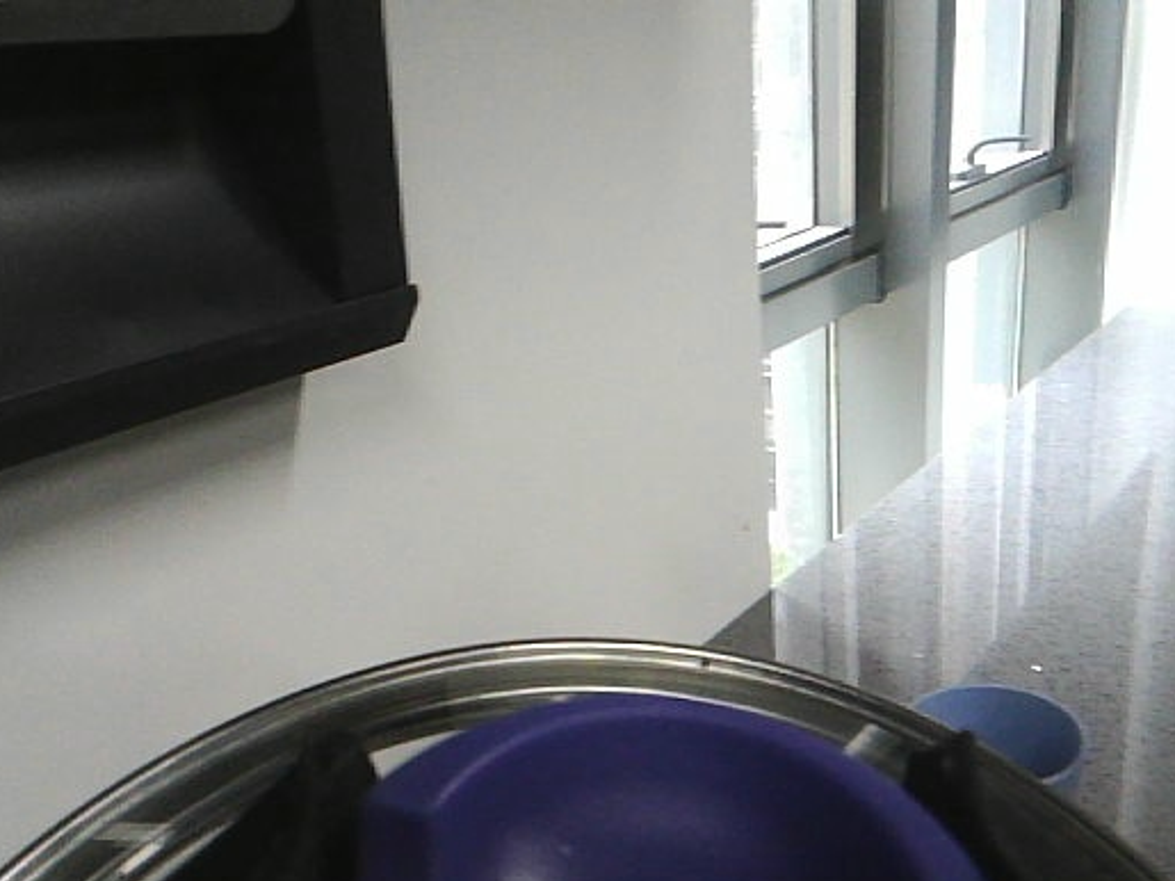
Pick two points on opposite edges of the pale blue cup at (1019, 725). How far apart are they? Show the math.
Real size ≈ 6.8 cm
Opposite edges: (954, 687), (1081, 761)
Apparent size = √((1081 - 954)² + (761 - 687)²) = 147 px
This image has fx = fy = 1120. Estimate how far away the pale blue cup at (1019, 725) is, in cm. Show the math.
Distance from the camera = focal length · real size / apparent size = 1120 · 6.8 / 147 = 51.8 cm
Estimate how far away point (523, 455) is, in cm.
62.6
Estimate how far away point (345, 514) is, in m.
0.53
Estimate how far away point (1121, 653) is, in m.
0.77
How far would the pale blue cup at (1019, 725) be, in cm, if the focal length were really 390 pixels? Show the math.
Distance from the camera = focal length · real size / apparent size = 390 · 6.8 / 147 = 18.0 cm
